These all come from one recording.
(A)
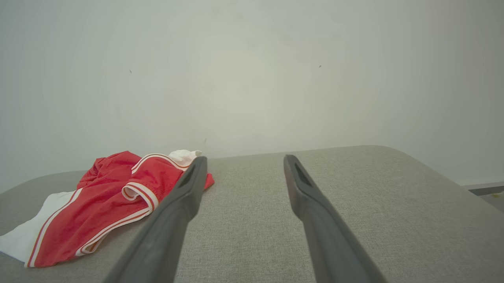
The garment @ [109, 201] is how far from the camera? 28.8 centimeters
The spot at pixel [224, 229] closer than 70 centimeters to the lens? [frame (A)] yes
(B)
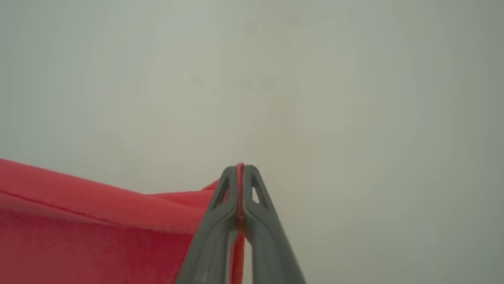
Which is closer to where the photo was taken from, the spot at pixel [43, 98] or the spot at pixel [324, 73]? the spot at pixel [324, 73]
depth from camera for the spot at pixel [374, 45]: 38.8 centimeters
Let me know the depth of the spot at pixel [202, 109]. 45.6 centimeters
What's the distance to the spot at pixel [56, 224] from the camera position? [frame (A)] 26.3 centimeters
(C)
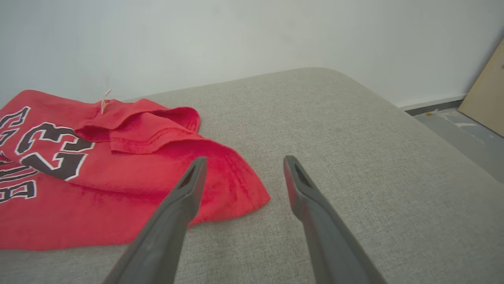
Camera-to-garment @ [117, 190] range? 17.7 centimeters
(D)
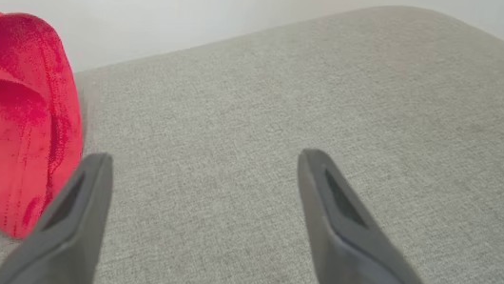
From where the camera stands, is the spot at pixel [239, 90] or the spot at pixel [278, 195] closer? the spot at pixel [278, 195]
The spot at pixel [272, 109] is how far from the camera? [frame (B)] 43.6 centimeters
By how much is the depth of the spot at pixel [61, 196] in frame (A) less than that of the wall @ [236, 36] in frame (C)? 15.1 centimeters
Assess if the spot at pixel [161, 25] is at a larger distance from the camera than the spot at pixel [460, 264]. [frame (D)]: yes
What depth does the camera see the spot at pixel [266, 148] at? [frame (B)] 45.5 centimeters
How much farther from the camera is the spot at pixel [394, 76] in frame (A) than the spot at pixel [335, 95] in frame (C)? 26.8 centimeters
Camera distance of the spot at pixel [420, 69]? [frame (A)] 57.4 centimeters
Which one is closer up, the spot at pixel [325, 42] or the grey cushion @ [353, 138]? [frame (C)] the grey cushion @ [353, 138]
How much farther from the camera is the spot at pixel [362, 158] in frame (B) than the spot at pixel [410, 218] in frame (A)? 15.2 centimeters
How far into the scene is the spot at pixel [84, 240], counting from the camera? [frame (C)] 15.5 centimeters
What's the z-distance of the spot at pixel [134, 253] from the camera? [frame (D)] 22.6 centimeters
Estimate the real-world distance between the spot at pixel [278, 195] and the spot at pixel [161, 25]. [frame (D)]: 39.9 centimeters
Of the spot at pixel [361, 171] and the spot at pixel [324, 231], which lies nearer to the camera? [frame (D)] the spot at pixel [324, 231]
